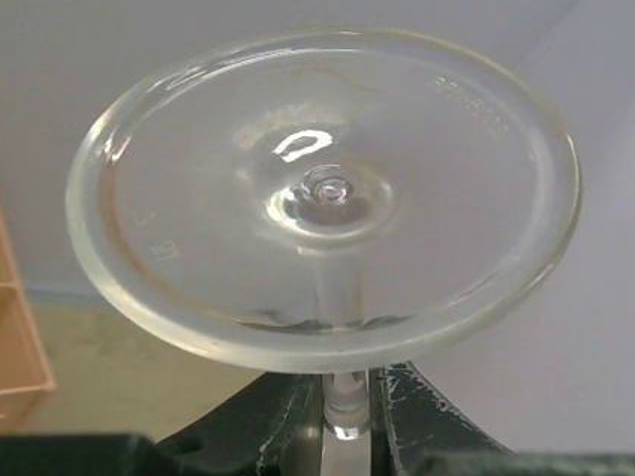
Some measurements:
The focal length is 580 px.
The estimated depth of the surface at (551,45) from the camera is 824 mm.
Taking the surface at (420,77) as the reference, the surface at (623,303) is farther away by 610 mm.
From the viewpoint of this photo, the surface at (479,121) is 88 mm away.
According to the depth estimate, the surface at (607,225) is 733 mm from the camera.
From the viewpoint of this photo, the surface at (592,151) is 760 mm away.
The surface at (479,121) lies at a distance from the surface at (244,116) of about 37 mm.
